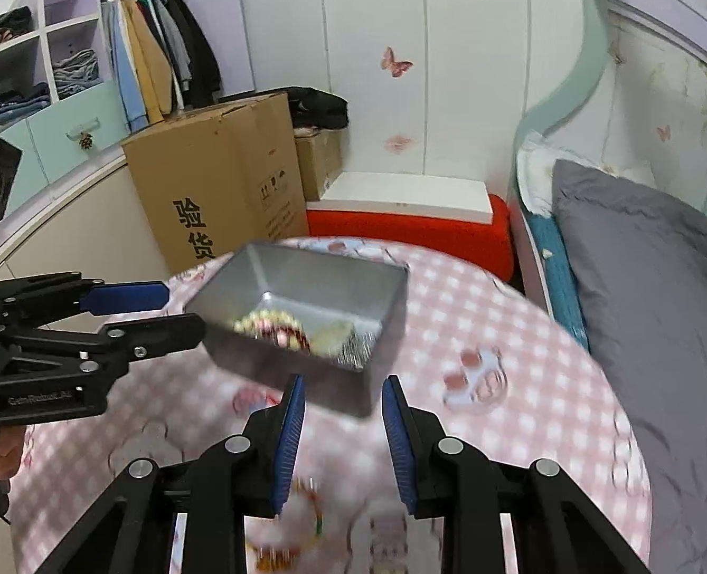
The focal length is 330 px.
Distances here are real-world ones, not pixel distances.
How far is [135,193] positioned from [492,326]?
1088 millimetres

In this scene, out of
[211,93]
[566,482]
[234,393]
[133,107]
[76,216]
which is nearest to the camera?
[566,482]

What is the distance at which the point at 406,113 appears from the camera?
119.1 cm

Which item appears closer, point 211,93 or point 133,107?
point 133,107

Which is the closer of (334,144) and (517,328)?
(517,328)

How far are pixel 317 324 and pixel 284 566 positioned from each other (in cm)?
19.8

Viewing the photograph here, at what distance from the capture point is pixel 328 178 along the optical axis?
4.122ft

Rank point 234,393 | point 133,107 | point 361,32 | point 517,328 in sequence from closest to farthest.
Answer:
point 234,393 → point 517,328 → point 133,107 → point 361,32

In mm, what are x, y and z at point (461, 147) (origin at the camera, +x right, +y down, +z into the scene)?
(449, -583, 1222)

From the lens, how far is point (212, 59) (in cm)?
102.1

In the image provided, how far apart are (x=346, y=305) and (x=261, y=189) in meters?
0.674

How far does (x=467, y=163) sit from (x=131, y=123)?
130.9 cm

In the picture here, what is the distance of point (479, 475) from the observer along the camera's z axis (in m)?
0.065

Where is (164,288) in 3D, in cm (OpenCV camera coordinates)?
(-11.9, 0.0, 18.2)

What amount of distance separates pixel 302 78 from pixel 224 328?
4.396 ft

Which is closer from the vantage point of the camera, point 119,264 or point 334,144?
point 119,264

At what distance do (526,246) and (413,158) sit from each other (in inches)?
24.64

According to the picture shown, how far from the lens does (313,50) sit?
1077 millimetres

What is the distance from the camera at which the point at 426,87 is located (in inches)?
43.08

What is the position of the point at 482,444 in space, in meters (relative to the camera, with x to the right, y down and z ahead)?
(0.089, 0.105, 0.191)

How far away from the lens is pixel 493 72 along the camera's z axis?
0.971 metres

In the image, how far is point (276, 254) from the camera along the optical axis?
0.272 m

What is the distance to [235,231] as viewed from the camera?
871 millimetres
